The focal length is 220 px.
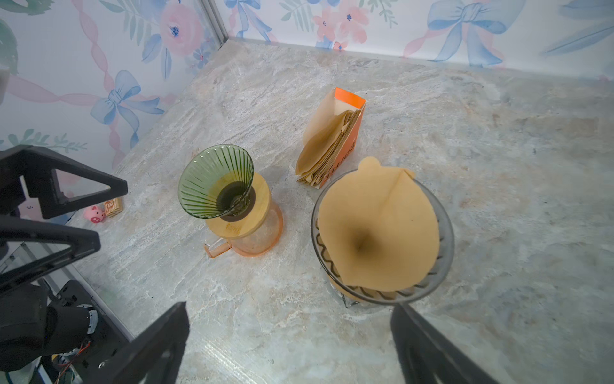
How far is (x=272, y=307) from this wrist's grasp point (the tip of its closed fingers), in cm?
26.3

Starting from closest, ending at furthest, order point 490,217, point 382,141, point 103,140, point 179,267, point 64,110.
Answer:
point 490,217 → point 179,267 → point 382,141 → point 64,110 → point 103,140

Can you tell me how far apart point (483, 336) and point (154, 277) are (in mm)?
503

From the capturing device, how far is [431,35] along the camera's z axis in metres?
0.468

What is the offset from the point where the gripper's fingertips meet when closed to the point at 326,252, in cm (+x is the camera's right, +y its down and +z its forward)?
(3.0, -0.4, 8.4)

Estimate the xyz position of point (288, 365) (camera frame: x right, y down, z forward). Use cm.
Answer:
(-0.3, 22.2, 29.3)

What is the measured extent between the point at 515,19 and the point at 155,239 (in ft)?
2.548

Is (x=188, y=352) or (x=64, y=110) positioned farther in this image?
(x=64, y=110)

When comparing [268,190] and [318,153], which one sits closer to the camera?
[268,190]

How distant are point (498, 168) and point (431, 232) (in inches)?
11.66

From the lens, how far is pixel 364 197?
208mm

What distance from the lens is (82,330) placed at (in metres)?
0.350

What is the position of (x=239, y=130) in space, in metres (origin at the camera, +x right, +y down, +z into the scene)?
(-0.124, -0.137, 0.515)

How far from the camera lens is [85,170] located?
0.708 feet

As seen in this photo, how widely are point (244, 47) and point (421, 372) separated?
79.0cm

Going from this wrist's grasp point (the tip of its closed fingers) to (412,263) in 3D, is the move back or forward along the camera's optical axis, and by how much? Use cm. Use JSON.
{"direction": "forward", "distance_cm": 7.6}

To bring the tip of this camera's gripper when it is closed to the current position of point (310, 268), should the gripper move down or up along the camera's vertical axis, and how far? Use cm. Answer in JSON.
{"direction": "down", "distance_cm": 6.5}

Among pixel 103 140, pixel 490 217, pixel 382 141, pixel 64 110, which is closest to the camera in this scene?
pixel 490 217

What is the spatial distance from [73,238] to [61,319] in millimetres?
306

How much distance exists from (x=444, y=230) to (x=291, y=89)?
474mm

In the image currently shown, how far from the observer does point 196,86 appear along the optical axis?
2.080 feet

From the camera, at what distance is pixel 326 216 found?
7.52 inches

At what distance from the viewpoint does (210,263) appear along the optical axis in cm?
38.2

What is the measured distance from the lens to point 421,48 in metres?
0.495

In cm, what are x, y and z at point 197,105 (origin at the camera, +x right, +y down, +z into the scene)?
(-25.8, -22.4, 59.4)

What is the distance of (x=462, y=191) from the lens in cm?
34.5

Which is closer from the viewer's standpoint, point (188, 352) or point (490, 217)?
point (188, 352)
